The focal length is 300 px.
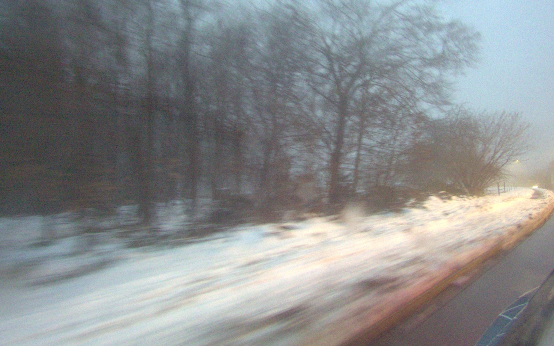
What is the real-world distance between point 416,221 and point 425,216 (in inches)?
30.4

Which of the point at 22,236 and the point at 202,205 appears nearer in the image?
the point at 202,205

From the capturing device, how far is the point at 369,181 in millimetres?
12385

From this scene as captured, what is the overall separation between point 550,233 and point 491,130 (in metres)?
15.4

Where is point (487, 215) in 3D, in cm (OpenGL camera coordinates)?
(657, -128, -951)

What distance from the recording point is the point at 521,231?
719 centimetres

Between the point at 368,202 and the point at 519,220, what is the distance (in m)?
5.37

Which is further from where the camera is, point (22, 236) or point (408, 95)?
point (408, 95)

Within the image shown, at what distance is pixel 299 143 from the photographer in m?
7.59

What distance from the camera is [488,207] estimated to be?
11008 mm

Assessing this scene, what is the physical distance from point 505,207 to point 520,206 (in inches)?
57.9

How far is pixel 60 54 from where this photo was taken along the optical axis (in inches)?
96.4

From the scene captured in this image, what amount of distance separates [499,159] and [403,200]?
1058 cm

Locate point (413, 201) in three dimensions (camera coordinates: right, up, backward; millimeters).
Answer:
(4590, -928, -10134)

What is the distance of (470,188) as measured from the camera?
1789 cm

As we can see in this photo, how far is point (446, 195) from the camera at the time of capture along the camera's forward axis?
1309cm

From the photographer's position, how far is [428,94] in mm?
15919

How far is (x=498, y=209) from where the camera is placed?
36.8 ft

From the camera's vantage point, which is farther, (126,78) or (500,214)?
(500,214)

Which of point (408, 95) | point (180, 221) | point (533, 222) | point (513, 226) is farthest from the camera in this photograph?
point (408, 95)

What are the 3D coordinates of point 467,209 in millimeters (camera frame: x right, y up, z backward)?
(6145, -1136, -9802)

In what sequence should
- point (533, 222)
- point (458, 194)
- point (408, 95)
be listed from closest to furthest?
point (533, 222) < point (458, 194) < point (408, 95)

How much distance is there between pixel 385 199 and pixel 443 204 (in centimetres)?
194
